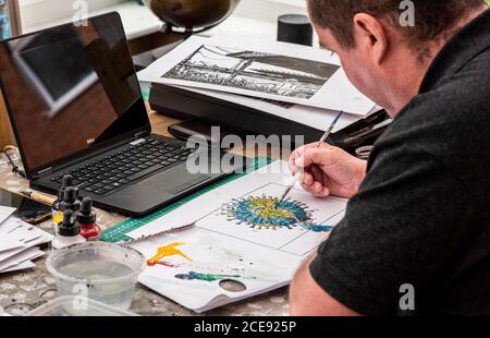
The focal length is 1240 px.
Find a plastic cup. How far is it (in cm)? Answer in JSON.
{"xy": [97, 272], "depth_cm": 157.7}
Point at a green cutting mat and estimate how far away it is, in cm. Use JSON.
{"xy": [139, 222], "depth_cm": 176.7}
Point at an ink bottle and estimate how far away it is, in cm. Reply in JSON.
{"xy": [60, 201], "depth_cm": 170.2}
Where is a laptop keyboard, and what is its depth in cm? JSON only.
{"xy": [125, 166], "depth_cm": 192.7}
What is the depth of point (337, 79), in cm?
211.1
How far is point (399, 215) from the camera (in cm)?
140.0
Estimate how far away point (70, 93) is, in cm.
191.2
